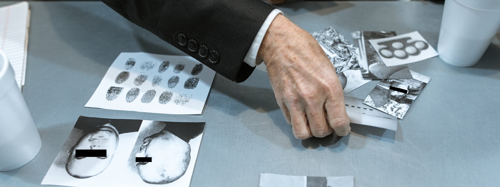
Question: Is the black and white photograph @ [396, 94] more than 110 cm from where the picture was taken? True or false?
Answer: false

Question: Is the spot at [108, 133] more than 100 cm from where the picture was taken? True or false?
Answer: false

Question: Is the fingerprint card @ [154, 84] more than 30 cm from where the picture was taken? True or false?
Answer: true

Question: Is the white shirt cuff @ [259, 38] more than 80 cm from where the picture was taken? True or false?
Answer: false

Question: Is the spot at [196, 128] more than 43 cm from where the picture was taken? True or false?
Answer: true

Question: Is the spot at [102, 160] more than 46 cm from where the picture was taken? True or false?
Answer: true

